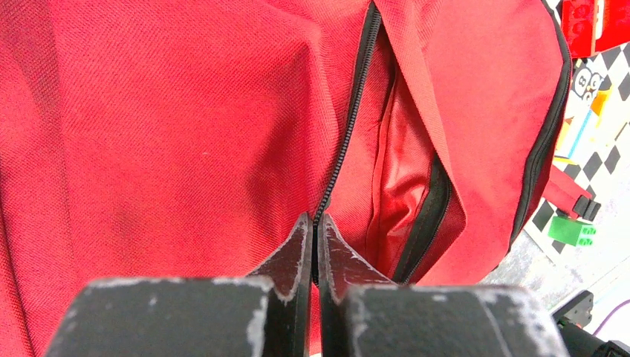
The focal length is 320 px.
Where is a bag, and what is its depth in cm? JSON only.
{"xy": [209, 118], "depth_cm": 16.8}
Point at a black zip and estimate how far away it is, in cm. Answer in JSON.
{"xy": [429, 219], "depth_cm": 22.3}
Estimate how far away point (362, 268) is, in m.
0.086
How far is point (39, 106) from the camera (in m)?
0.151
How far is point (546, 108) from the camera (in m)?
0.277
